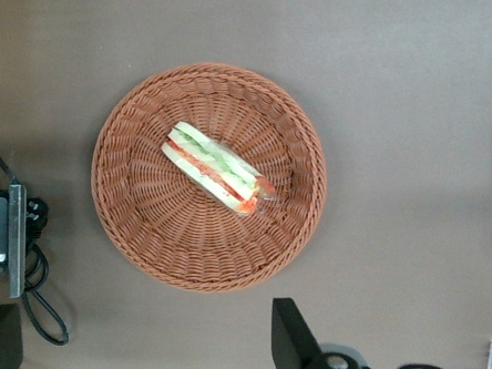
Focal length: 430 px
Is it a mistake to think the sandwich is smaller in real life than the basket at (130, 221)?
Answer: no
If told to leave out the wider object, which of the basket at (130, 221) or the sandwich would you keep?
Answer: the sandwich
